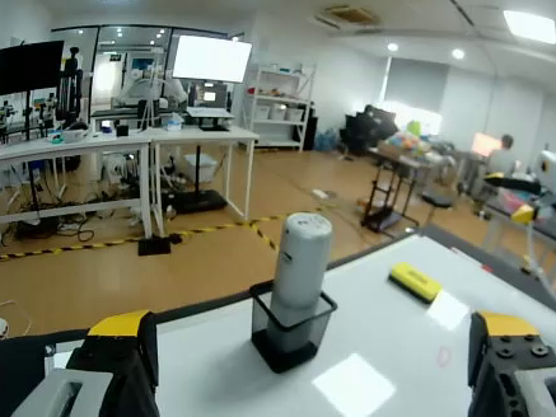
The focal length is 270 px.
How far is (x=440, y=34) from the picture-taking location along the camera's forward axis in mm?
2853

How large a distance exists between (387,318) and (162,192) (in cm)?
252.9

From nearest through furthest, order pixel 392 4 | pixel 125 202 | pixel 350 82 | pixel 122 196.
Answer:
1. pixel 125 202
2. pixel 122 196
3. pixel 392 4
4. pixel 350 82

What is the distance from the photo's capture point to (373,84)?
17.909ft

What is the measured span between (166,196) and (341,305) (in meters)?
2.348

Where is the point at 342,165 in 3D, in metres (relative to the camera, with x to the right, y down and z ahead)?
(1.126, -0.746, 4.576)

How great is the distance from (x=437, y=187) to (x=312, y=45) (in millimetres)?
3607

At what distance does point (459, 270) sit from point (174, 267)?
1.574 m

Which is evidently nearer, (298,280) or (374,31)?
(298,280)

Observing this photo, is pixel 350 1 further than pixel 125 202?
Yes

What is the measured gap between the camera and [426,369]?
0.298m

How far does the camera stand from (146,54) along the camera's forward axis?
4.665 metres

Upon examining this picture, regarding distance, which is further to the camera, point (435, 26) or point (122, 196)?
point (435, 26)

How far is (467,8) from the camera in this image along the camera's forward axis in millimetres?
1831

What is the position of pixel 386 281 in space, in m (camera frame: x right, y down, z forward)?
(0.212, 0.149, 0.494)

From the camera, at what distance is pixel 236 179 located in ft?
10.612

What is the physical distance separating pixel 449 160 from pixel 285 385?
134.48 inches

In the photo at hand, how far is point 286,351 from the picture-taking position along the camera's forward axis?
0.277m

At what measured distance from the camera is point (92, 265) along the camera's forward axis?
1466mm

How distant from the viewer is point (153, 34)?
14.633ft

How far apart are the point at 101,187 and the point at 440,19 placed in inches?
185.26

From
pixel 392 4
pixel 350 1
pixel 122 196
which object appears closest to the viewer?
pixel 122 196

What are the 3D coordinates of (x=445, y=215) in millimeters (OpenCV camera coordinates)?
(2218, 109, 3092)
